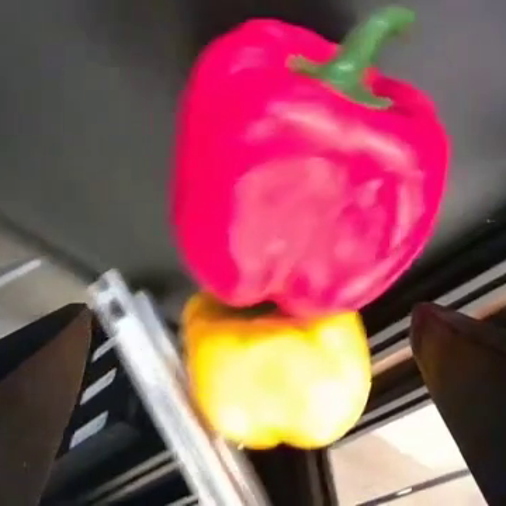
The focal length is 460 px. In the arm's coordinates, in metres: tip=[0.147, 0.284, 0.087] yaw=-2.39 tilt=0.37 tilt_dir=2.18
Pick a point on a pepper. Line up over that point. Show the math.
Pepper: at (312, 141)
Spot straight below the gripper: (262, 241)
Error right in the picture ≈ 0.011 m
Error up in the picture ≈ 0.031 m
Picture right, in the arm's axes = (cos(yaw), sin(yaw)) = (cos(-2.39), sin(-2.39)) = (-0.731, -0.683)
Picture up, in the arm's axes = (-sin(yaw), cos(yaw)) = (0.683, -0.731)
Move = error right × picture right + error up × picture up = 0.011 × (-0.731, -0.683) + 0.031 × (0.683, -0.731) = (0.013, -0.030) m
Target = tip + move = (0.147, 0.284) + (0.013, -0.030) = (0.160, 0.254) m
Length of the move = √(0.013² + (-0.030)²) = 0.033 m
Lined up before the move (within 0.02 m)? 0.033 ≥ 0.02, so no
